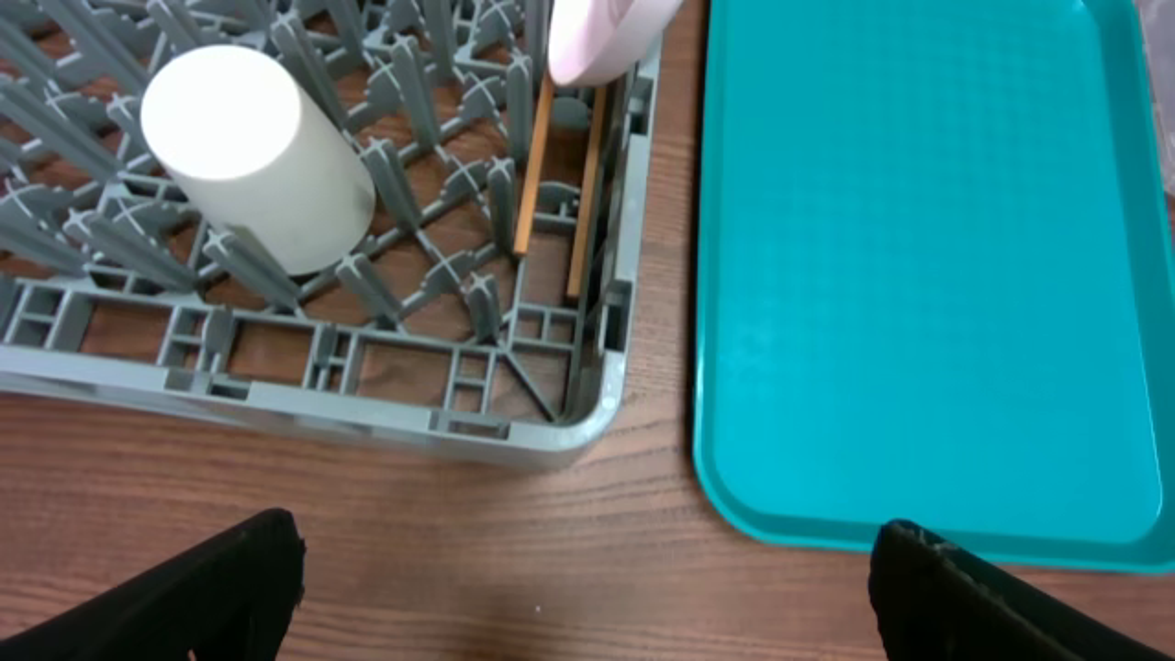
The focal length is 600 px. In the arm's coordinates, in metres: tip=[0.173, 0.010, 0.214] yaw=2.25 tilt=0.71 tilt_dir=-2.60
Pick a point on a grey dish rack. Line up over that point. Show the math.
Grey dish rack: at (324, 357)
Spot straight below the gripper: (537, 499)
Error right in the image ≈ -0.111 m
Error up in the image ≈ 0.069 m
Image right, in the arm's axes = (cos(yaw), sin(yaw)) = (cos(2.25), sin(2.25)) = (-0.628, 0.778)
Image up, in the arm's axes = (-sin(yaw), cos(yaw)) = (-0.778, -0.628)
Move = error right × image right + error up × image up = -0.111 × (-0.628, 0.778) + 0.069 × (-0.778, -0.628) = (0.016, -0.130) m
Goal = tip + move = (0.173, 0.010) + (0.016, -0.130) = (0.189, -0.120) m
Length of the move = √(0.016² + (-0.130)²) = 0.131 m
Lined up before the move (within 0.02 m)? 0.131 ≥ 0.02, so no
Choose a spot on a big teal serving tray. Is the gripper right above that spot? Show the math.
Big teal serving tray: at (937, 300)
Spot straight below the gripper: (537, 499)
Error right in the image ≈ 0.239 m
Error up in the image ≈ 0.118 m
Image right, in the arm's axes = (cos(yaw), sin(yaw)) = (cos(2.25), sin(2.25)) = (-0.628, 0.778)
Image up, in the arm's axes = (-sin(yaw), cos(yaw)) = (-0.778, -0.628)
Move = error right × image right + error up × image up = 0.239 × (-0.628, 0.778) + 0.118 × (-0.778, -0.628) = (-0.242, 0.112) m
Goal = tip + move = (0.173, 0.010) + (-0.242, 0.112) = (-0.069, 0.122) m
Length of the move = √((-0.242)² + 0.112²) = 0.267 m
Lined up (within 0.02 m)? 0.267 ≥ 0.02, so no
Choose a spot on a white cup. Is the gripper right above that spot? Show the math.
White cup: at (259, 158)
Spot straight below the gripper: (537, 499)
Error right in the image ≈ -0.111 m
Error up in the image ≈ 0.125 m
Image right, in the arm's axes = (cos(yaw), sin(yaw)) = (cos(2.25), sin(2.25)) = (-0.628, 0.778)
Image up, in the arm's axes = (-sin(yaw), cos(yaw)) = (-0.778, -0.628)
Move = error right × image right + error up × image up = -0.111 × (-0.628, 0.778) + 0.125 × (-0.778, -0.628) = (-0.028, -0.165) m
Goal = tip + move = (0.173, 0.010) + (-0.028, -0.165) = (0.145, -0.155) m
Length of the move = √((-0.028)² + (-0.165)²) = 0.167 m
Lined up (within 0.02 m)? 0.167 ≥ 0.02, so no
